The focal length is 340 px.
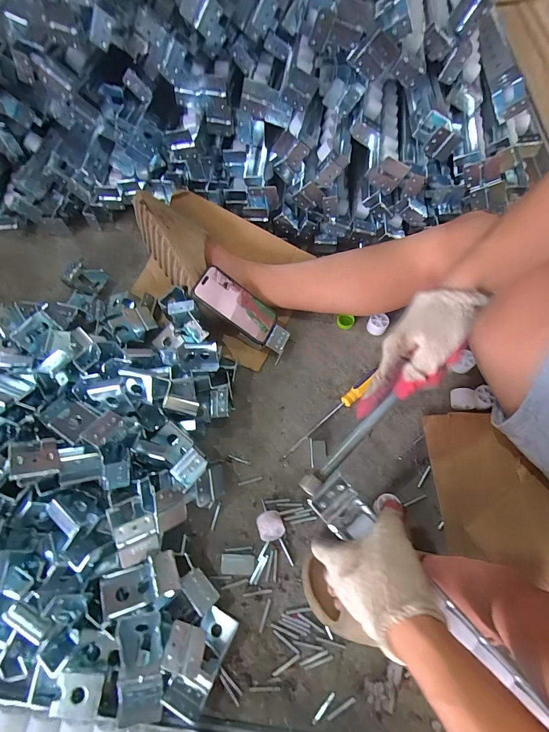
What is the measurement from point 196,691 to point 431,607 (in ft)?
1.029

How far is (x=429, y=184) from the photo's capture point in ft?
2.098

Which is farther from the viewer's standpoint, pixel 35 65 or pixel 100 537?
pixel 35 65

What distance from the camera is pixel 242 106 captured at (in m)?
0.606

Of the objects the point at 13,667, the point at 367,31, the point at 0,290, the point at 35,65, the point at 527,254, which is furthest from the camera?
the point at 0,290

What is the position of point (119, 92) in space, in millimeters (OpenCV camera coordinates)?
(-304, -536, 672)

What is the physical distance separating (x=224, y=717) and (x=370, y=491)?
324 millimetres

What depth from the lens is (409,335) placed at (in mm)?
357

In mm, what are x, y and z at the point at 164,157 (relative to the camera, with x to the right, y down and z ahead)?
(-233, -442, 725)

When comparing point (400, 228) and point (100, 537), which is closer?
point (100, 537)

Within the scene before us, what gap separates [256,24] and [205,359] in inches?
21.86

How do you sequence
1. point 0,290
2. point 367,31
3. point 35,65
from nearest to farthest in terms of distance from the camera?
point 367,31, point 35,65, point 0,290

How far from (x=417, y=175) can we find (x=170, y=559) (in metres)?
0.667

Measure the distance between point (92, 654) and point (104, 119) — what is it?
908mm

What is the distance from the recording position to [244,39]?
613 mm

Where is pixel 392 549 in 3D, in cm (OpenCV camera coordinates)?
(10.4, 16.1, 30.2)

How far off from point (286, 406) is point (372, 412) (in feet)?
0.697

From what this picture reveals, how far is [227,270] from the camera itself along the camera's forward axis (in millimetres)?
598

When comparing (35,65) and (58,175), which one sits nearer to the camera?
(35,65)

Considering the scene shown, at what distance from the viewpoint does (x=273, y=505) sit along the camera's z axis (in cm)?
50.5

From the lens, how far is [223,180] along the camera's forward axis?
69.9 centimetres

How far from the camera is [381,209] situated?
605 mm

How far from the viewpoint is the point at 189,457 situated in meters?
0.460
